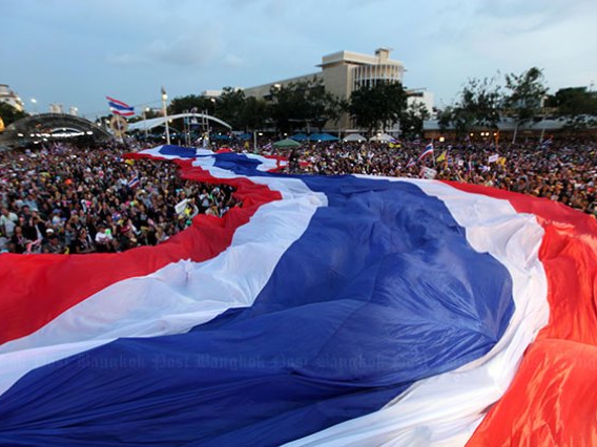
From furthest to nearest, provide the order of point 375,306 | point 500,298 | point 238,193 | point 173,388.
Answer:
point 238,193 > point 500,298 > point 375,306 > point 173,388

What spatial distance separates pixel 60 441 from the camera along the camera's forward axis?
196 cm

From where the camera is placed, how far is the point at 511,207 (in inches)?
247

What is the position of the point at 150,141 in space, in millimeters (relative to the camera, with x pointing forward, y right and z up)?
(50008, -23011, 12848)

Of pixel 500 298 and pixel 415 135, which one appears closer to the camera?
pixel 500 298

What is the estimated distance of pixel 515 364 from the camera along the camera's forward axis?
2831 mm

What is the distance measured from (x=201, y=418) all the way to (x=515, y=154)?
3140 cm

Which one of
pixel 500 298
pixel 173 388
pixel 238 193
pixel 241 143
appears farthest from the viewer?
pixel 241 143

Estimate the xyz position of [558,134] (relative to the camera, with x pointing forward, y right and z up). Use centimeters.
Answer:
(4400, 3409, 1168)

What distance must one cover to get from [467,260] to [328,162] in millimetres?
17490

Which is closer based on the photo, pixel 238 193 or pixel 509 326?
pixel 509 326

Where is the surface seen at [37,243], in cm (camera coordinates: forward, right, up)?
(702, -577, -45)

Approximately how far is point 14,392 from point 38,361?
0.23 m

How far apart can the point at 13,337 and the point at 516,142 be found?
187ft

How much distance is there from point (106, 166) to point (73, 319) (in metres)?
17.5

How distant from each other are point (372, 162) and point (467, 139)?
108 ft

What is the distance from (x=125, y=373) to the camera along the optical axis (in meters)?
2.20

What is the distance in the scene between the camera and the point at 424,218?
568 cm

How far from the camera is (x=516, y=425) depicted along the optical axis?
8.23ft

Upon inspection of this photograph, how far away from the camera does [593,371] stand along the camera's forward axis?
3.00 meters

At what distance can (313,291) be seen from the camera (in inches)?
149

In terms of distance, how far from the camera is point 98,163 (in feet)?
62.5
